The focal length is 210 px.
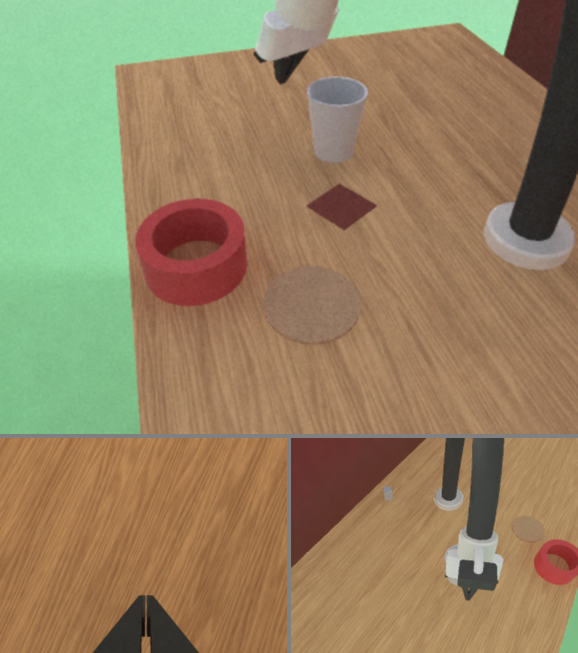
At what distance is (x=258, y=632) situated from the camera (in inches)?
7.77

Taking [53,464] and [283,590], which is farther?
[53,464]

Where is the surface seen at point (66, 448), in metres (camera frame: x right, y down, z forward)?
(-0.084, -0.106, 0.227)

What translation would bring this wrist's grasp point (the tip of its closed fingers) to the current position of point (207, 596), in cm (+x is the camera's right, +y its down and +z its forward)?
(6.1, 1.3, 7.3)

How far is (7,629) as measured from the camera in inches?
8.09

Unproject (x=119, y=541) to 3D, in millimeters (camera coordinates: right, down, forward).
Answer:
(-24, -4, 213)

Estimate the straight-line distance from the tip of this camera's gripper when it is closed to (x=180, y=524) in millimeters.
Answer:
107

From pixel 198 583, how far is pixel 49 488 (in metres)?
0.185

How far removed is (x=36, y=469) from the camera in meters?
0.226

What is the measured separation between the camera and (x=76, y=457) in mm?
226

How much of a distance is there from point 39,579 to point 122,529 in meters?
0.099

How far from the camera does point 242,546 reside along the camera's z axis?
20.8 cm

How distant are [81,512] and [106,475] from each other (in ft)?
0.158

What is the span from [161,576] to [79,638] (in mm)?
100

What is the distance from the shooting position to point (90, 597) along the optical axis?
20.7cm

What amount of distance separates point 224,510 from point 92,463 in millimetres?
147

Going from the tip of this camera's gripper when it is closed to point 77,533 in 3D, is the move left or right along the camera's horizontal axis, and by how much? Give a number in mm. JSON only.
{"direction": "left", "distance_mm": 70}

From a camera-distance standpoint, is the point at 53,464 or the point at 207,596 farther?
the point at 53,464

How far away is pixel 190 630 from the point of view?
200 millimetres

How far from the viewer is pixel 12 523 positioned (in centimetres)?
21.9

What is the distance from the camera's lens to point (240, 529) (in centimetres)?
21.0

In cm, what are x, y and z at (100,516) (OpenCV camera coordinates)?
(-4.5, -3.0, 21.7)

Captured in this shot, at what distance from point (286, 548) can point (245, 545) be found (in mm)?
40
